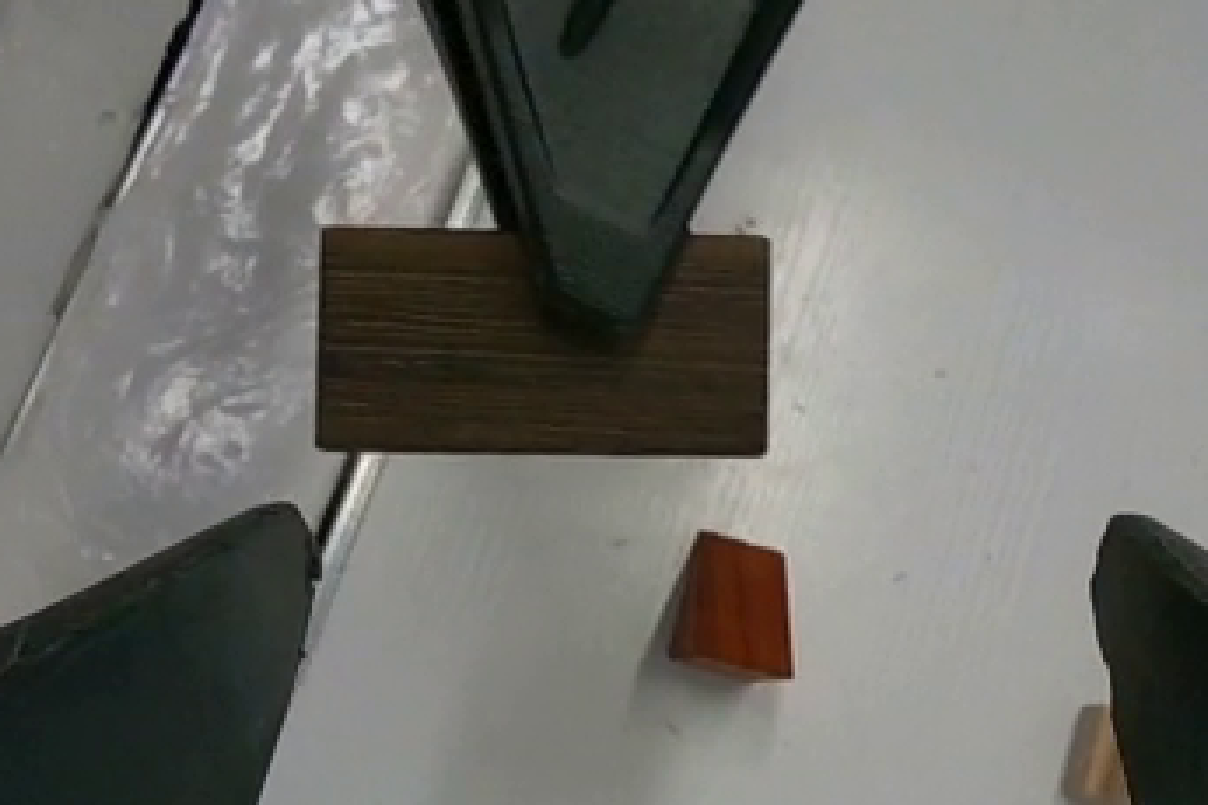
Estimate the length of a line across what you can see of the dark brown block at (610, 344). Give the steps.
Physical size ≈ 5.9 cm
Endpoints: (321, 338), (769, 348)
Size in the image = √((769 − 321)² + (348 − 338)²) = 448 px
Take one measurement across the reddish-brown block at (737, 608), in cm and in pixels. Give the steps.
Physical size ≈ 3.4 cm
Endpoints: (680, 596), (789, 620)
Size in the image = √((789 − 680)² + (620 − 596)²) = 112 px
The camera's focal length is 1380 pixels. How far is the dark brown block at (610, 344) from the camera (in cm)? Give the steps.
Depth = focal length × physical size / size in the image = 1380 × 5.9 / 448 = 18.2 cm
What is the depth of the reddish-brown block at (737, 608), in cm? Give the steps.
Depth = focal length × physical size / size in the image = 1380 × 3.4 / 112 = 41.9 cm
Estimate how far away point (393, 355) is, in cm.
18.1
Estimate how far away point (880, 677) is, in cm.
44.3
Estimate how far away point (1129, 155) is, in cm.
51.4
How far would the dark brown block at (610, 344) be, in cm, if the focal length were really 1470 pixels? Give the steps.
Depth = focal length × physical size / size in the image = 1470 × 5.9 / 448 = 19.4 cm
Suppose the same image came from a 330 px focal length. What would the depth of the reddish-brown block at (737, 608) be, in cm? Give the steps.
Depth = focal length × physical size / size in the image = 330 × 3.4 / 112 = 10.0 cm
